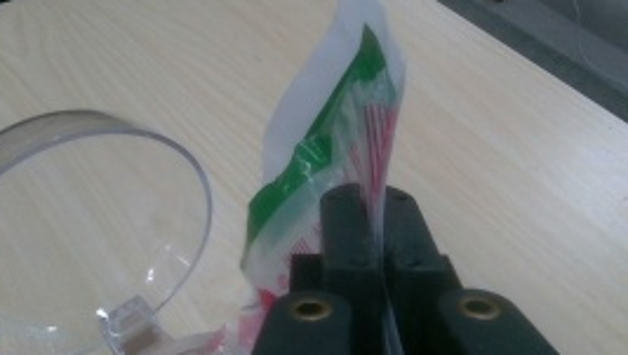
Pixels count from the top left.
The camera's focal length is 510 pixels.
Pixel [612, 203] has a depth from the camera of 0.361 m.
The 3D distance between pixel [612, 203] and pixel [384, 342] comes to 0.346 m.
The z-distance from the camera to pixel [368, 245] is 0.088 m.
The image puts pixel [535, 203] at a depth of 0.353 m.
